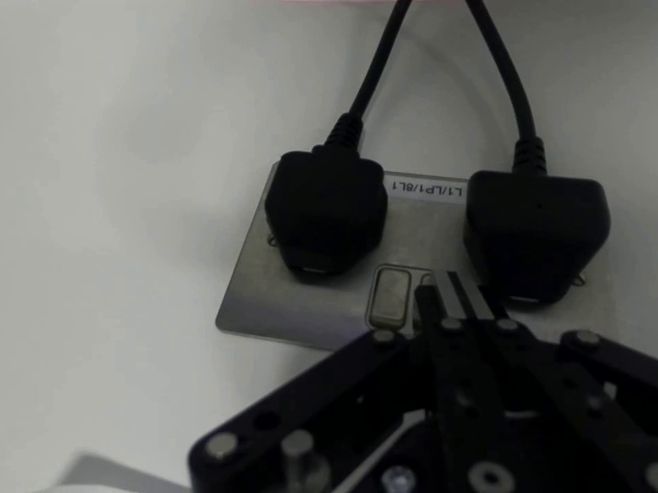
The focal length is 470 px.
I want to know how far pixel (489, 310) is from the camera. 0.14 m
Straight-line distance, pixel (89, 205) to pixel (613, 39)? 0.28 m
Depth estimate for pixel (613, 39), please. 0.24 m
